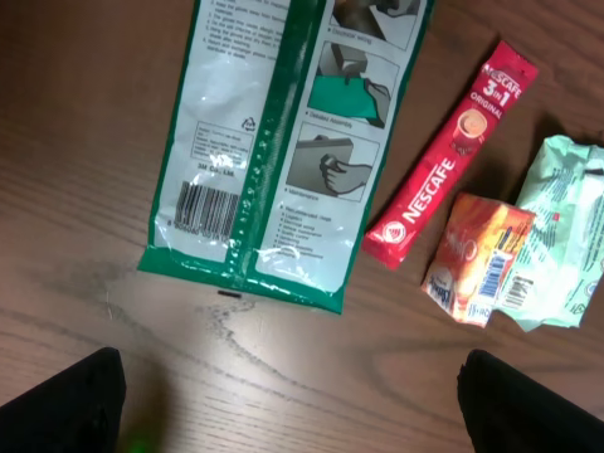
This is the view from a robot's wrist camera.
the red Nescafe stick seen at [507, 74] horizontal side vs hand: right
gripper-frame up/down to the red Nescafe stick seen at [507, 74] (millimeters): 46 up
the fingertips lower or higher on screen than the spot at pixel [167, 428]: higher
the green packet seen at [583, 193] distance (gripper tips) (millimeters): 256
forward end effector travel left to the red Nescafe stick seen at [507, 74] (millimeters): 198
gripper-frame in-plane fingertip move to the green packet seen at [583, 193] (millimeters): 189 right and 22 down
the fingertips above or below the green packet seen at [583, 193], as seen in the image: below
